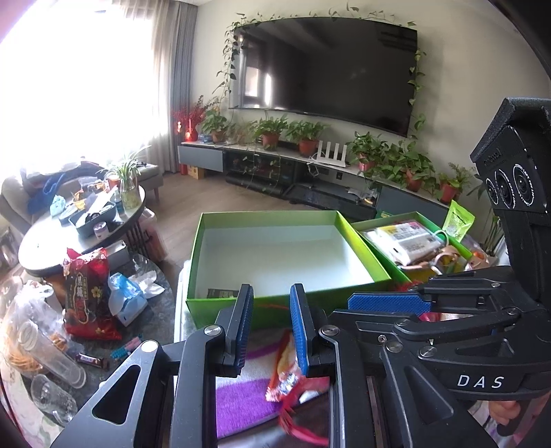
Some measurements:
Query: From the camera's point of view, is the striped towel located at (241, 396) more than 40 cm away?
[a] Yes
[b] No
Result: [b]
Query: Camera distance of pixel (450, 252)?
[a] 6.4 cm
[b] 13.1 cm
[c] 26.6 cm
Result: [c]
Query: What's the distance from my viewpoint to pixel (413, 258)?
[a] 54.9 cm
[b] 13.9 cm
[c] 27.7 cm
Result: [c]
